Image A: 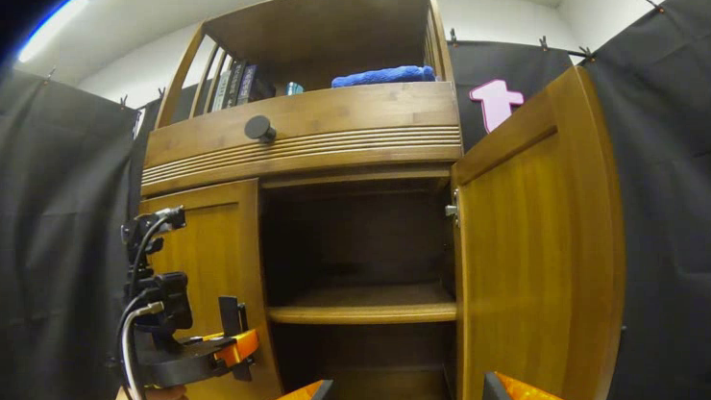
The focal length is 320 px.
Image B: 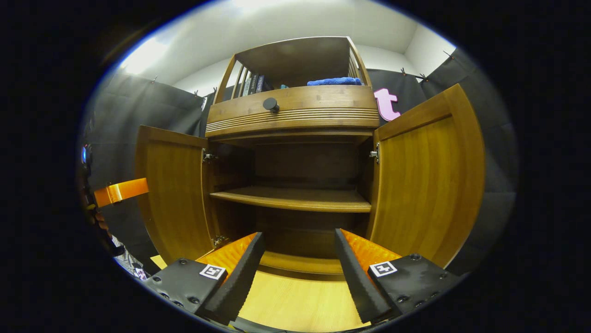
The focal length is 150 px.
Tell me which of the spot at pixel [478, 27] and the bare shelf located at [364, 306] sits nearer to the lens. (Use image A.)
bare shelf located at [364, 306]

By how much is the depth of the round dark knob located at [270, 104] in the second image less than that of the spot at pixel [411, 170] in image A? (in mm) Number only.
69

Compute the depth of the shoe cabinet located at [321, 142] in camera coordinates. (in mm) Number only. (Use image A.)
453

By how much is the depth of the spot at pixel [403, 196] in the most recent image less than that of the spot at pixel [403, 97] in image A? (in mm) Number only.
245

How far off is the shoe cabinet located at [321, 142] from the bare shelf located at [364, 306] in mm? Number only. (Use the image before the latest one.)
300

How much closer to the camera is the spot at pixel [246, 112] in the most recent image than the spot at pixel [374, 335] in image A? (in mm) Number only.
355

